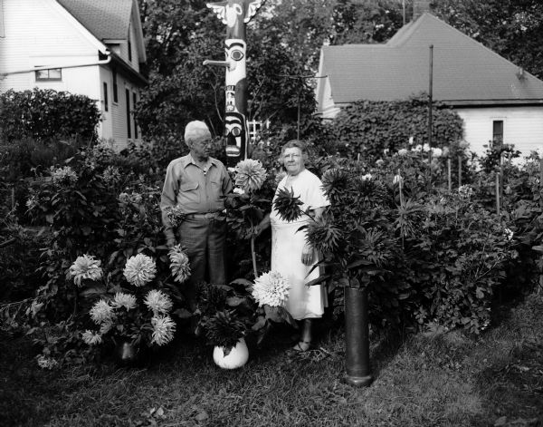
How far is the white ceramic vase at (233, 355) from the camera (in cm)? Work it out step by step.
Endpoints: (213, 361), (248, 350)
Physical size ≈ 26.6 cm
Size in pixels = √((248 - 213)² + (361 - 350)²) = 37 px
Focal length ≈ 600 px
Depth = focal length · physical size / size in pixels = 600 · 26.6 / 37 = 431.4 cm
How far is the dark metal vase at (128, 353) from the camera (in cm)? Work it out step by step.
Endpoints: (127, 341), (127, 365)
Physical size ≈ 17.1 cm
Size in pixels = 365 - 341 = 24 px
Depth = focal length · physical size / size in pixels = 600 · 17.1 / 24 = 427.5 cm
